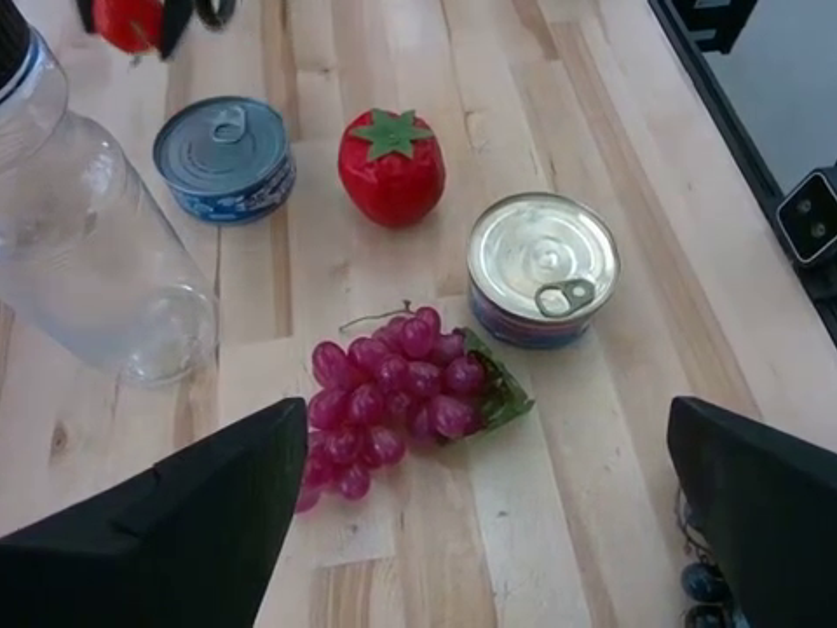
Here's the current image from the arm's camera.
To fit around the small blue-banded can at <220, 149>, the fingers should spread 78 millimetres.
The small blue-banded can at <220, 149> is at a depth of 352 millimetres.
